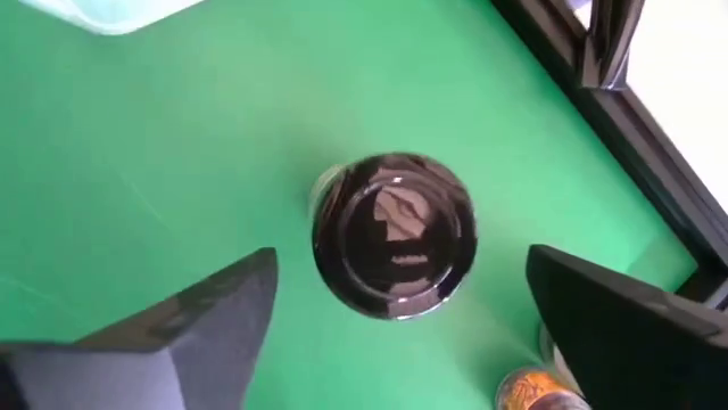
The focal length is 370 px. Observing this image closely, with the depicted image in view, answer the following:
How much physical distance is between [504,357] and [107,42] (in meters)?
0.26

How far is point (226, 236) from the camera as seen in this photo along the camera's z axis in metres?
0.18

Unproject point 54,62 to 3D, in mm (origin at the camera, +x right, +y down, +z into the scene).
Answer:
(-143, -66, 168)

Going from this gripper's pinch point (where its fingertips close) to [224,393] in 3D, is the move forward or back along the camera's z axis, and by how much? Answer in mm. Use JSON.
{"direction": "back", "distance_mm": 33}

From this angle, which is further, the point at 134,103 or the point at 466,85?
the point at 466,85

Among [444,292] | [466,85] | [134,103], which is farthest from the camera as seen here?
[466,85]

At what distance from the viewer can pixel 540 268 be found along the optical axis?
0.325 feet

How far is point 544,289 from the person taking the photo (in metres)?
0.10

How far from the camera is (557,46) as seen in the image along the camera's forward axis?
188mm

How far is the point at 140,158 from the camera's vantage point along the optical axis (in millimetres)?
177

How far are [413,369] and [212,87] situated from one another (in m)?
0.18

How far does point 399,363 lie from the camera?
0.20 metres

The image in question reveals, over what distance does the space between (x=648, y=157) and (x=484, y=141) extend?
0.09 m

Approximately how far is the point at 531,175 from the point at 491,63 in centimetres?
6.6

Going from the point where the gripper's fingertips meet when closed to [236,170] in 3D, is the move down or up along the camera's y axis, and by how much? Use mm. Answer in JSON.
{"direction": "up", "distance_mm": 35}

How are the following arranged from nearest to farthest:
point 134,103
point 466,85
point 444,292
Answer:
point 444,292
point 134,103
point 466,85

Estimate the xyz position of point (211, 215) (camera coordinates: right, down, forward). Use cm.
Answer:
(-7.6, 0.6, 18.3)

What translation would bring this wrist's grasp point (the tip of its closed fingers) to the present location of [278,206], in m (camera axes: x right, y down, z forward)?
(-0.054, -0.017, 0.079)

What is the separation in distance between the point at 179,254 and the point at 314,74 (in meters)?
0.11

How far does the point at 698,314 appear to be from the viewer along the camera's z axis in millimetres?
64

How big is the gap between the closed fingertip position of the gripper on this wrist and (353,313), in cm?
9.8

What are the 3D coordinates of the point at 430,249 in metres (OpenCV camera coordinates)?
(0.017, 0.012, 0.094)

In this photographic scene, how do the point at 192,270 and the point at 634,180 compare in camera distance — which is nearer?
the point at 192,270

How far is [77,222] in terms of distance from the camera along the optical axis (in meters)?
0.17

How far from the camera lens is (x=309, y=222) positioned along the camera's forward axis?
19.1 cm

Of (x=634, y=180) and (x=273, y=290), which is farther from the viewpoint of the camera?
(x=634, y=180)

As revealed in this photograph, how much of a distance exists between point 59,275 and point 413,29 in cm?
21.3
